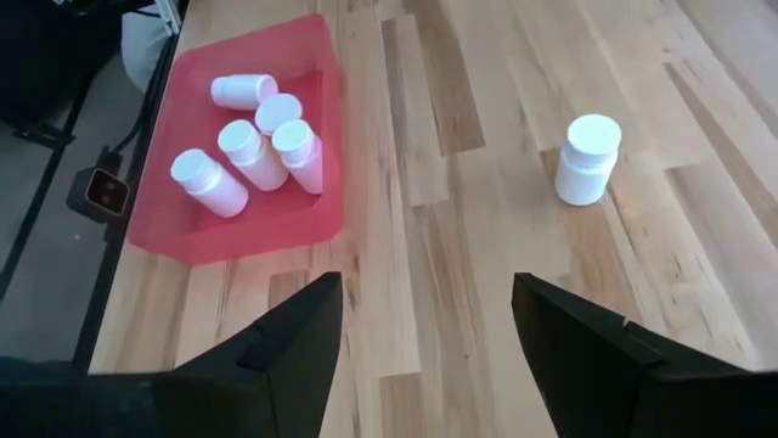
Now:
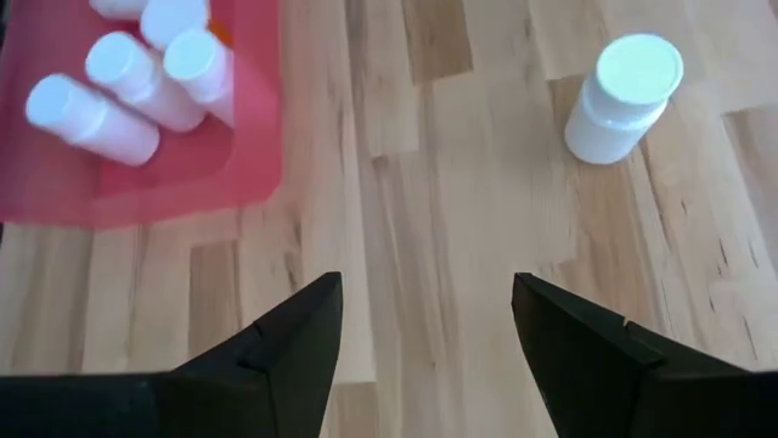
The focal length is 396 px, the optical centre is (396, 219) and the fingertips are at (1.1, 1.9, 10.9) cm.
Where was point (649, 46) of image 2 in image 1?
[598, 121]
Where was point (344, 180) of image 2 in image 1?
[392, 222]
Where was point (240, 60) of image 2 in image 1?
[322, 138]
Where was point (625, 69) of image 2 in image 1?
[585, 134]
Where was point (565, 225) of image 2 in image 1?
[561, 250]
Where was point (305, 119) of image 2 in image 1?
[361, 181]
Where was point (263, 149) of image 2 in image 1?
[334, 198]
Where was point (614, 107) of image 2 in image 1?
[582, 158]
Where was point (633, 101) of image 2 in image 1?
[593, 153]
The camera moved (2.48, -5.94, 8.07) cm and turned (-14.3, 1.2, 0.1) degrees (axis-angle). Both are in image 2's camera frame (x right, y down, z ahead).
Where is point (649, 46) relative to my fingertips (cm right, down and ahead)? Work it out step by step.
In image 1: (598, 121)
Lens distortion: small
Without the rotation = (598, 121) rotated by (14.3, -1.2, -0.1) degrees = (607, 8)
Disparity in x = 607 − 649 = -42 px
Pixels from centre = 607 − 396 = 211 px
Depth = (focal length × move right − pixels from centre × move ahead) ÷ disparity = (396 × 2.48 − 211 × 8.07) ÷ (-42) = (982.08 − 1702.77) ÷ (-42) = -720.69 ÷ (-42) = 17.2 cm
Right of the camera ≈ 11.2 cm
Down from the camera ≈ -7.5 cm
From the fingertips = (right, down, depth) − fingertips = (11.2, -7.5, 17.2) − (1.1, 1.9, 10.9) = (10.1, -9.4, 6.3) cm
Between the fingers? no
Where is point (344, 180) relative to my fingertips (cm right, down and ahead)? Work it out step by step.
In image 1: (392, 222)
Lens distortion: small
Without the rotation = (392, 222) rotated by (14.3, -1.2, -0.1) degrees = (383, 121)
Disparity in y = 121 − 180 = -59 px
Pixels from centre = 121 − 219 = -98 px
Depth = (focal length × move down − pixels from centre × move ahead) ÷ disparity = (396 × (-5.94) − (-98) × 8.07) ÷ (-59) = (-2352.24 − (-790.86)) ÷ (-59) = -1561.38 ÷ (-59) = 26.5 cm
Right of the camera = (x − centre x) × depth ÷ focal length = (344 − 396) × 26.5 ÷ 396 = -3.5 cm
Down from the camera = (y − centre y) × depth ÷ focal length = (180 − 219) × 26.5 ÷ 396 = -2.6 cm
From the fingertips = (right, down, depth) − fingertips = (-3.5, -2.6, 26.5) − (1.1, 1.9, 10.9) = (-4.6, -4.5, 15.6) cm
Between the fingers? no
